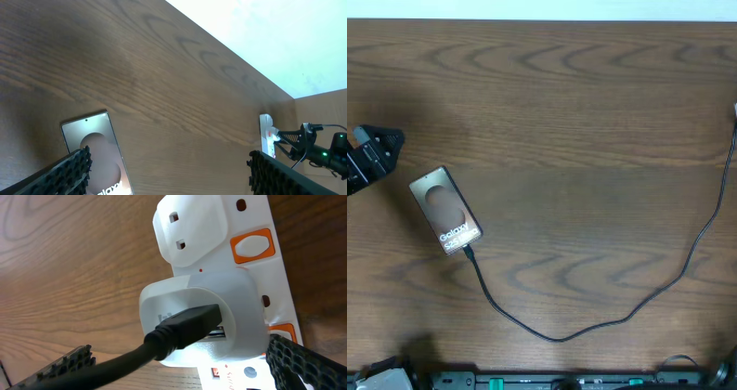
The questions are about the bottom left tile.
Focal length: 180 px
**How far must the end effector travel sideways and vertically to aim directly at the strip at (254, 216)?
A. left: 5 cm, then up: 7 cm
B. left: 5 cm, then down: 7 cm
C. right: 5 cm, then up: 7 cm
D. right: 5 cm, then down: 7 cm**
C.

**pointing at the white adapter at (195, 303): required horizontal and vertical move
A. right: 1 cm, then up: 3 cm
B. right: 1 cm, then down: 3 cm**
A.

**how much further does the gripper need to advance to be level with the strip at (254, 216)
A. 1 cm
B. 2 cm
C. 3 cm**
C.

